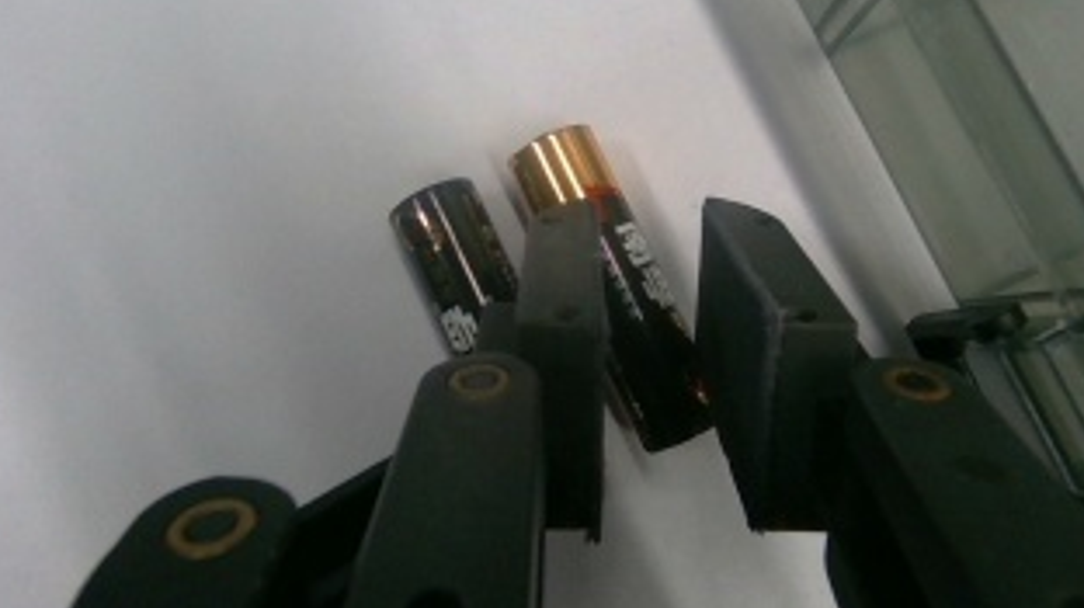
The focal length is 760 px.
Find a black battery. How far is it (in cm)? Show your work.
Location: (456, 262)
Opposite edges: (421, 282), (503, 245)
Size in pixels = √((503 - 421)² + (282 - 245)²) = 90 px
Real size ≈ 1.3 cm
Depth = focal length · real size / size in pixels = 760 · 1.3 / 90 = 11.0 cm
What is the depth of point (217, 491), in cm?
6.1
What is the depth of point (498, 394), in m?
0.07
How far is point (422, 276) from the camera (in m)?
0.11
